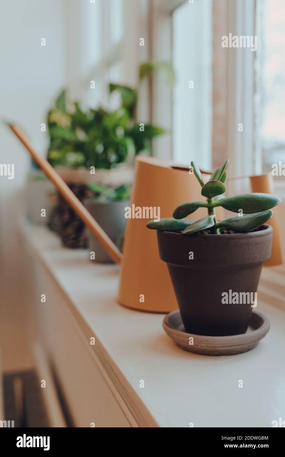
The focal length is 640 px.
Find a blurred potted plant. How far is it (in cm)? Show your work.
Location: (97, 148)
Opposite edges: (57, 227), (143, 63)
Apparent span = sqrt((143 - 57)**2 + (227 - 63)**2) = 185 px
True span ~ 34.2 cm
Depth = focal length * true span / apparent span = 640 * 34.2 / 185 = 118.3 cm
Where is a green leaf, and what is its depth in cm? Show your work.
Location: (249, 202)
Opposite edges: (213, 205), (280, 200)
Apparent span = sqrt((280 - 213)**2 + (205 - 200)**2) = 67 px
True span ~ 6.2 cm
Depth = focal length * true span / apparent span = 640 * 6.2 / 67 = 59.2 cm
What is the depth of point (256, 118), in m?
0.88
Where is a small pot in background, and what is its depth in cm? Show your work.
Location: (107, 224)
Opposite edges: (102, 262), (109, 201)
Apparent span = sqrt((109 - 102)**2 + (262 - 201)**2) = 61 px
True span ~ 9.6 cm
Depth = focal length * true span / apparent span = 640 * 9.6 / 61 = 100.7 cm
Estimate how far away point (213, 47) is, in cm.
104.1
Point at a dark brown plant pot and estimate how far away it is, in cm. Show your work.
Location: (215, 277)
Opposite edges: (204, 334), (225, 234)
Apparent span = sqrt((225 - 204)**2 + (334 - 234)**2) = 102 px
True span ~ 9.7 cm
Depth = focal length * true span / apparent span = 640 * 9.7 / 102 = 60.9 cm
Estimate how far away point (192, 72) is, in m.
1.14
